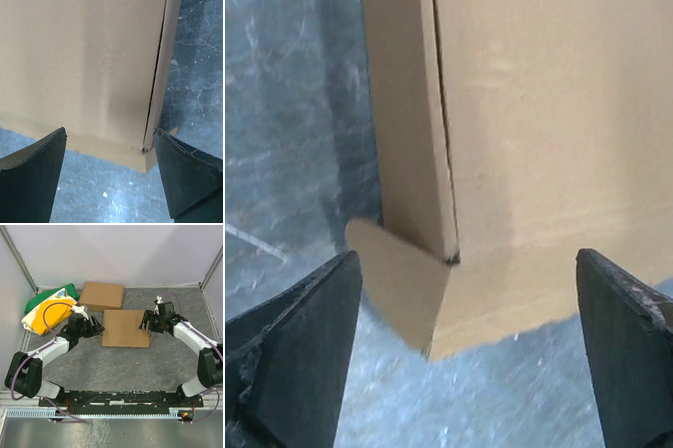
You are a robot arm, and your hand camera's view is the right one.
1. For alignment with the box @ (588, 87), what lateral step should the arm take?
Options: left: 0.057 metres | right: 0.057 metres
right: 0.057 metres
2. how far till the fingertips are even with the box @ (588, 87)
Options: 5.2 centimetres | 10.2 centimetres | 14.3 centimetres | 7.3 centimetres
10.2 centimetres
